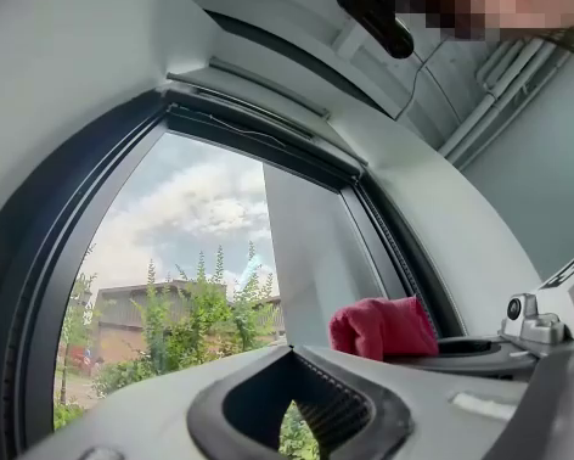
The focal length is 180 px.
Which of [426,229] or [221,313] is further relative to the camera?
[221,313]

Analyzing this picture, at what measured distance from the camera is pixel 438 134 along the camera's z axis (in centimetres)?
152.8

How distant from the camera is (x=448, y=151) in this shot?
4.334ft

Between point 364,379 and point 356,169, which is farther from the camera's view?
point 356,169

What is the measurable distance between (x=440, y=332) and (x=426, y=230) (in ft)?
0.945

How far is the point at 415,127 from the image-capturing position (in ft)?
4.307

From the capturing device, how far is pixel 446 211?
423 millimetres

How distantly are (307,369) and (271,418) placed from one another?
0.035 m

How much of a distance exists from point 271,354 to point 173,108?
22.26 inches

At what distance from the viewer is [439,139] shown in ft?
5.130

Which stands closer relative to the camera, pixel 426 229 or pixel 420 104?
pixel 426 229

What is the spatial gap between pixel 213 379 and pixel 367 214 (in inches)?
24.23

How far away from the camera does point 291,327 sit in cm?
96.7

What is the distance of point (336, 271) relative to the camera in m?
0.717

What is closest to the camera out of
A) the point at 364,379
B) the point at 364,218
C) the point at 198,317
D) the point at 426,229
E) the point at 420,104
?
the point at 364,379

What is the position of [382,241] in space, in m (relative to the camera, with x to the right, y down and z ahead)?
(0.285, 0.030, 0.511)

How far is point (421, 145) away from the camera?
526 mm

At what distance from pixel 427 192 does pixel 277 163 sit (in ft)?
1.586

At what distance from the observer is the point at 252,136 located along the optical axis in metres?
0.476

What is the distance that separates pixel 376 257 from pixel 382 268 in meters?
0.041

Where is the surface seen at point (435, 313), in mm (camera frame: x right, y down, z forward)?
(375, 198, 353)

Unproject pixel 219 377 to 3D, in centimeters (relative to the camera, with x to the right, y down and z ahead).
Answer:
(-3.0, 6.3, 6.1)

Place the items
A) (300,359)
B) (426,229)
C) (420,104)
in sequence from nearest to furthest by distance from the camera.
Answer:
(300,359) → (426,229) → (420,104)
